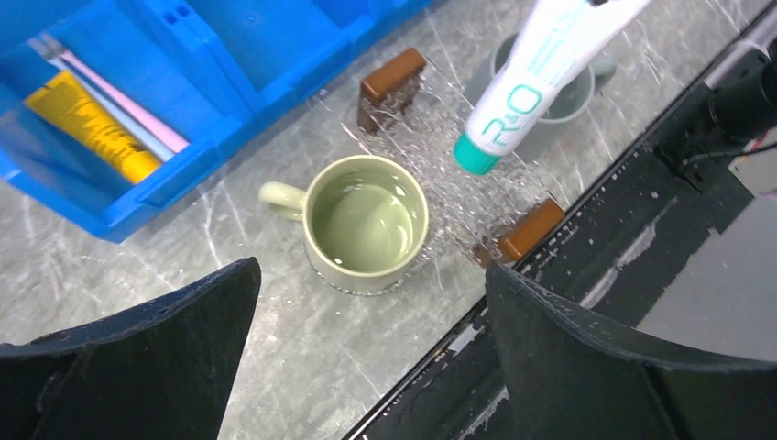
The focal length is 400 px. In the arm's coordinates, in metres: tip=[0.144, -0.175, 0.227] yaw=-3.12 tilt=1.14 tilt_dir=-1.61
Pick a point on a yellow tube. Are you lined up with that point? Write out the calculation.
Yellow tube: pixel (60, 101)
Where the gripper would land, going straight down: (349, 300)
Gap right in the picture ~ -0.263 m
Gap up in the picture ~ 0.169 m
Picture right, in the arm's axes = (cos(yaw), sin(yaw)) = (cos(-3.12), sin(-3.12)) = (-1.000, -0.022)
Picture up, in the arm's axes = (-sin(yaw), cos(yaw)) = (0.022, -1.000)
Move = gap right * picture right + gap up * picture up = -0.263 * (-1.000, -0.022) + 0.169 * (0.022, -1.000) = (0.267, -0.163) m
Goal = tip + move = (0.144, -0.175) + (0.267, -0.163) = (0.411, -0.338) m
Distance to move = sqrt(0.267**2 + (-0.163)**2) = 0.313 m
Lined up (within 0.02 m)? 0.313 >= 0.02, so no
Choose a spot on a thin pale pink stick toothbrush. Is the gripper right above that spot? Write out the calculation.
Thin pale pink stick toothbrush: pixel (155, 126)
Where the gripper would land, going straight down: (349, 300)
Gap right in the picture ~ -0.184 m
Gap up in the picture ~ 0.153 m
Picture right, in the arm's axes = (cos(yaw), sin(yaw)) = (cos(-3.12), sin(-3.12)) = (-1.000, -0.022)
Picture up, in the arm's axes = (-sin(yaw), cos(yaw)) = (0.022, -1.000)
Move = gap right * picture right + gap up * picture up = -0.184 * (-1.000, -0.022) + 0.153 * (0.022, -1.000) = (0.187, -0.149) m
Goal = tip + move = (0.144, -0.175) + (0.187, -0.149) = (0.331, -0.324) m
Distance to move = sqrt(0.187**2 + (-0.149)**2) = 0.239 m
Lined up (within 0.02 m)? 0.239 >= 0.02, so no
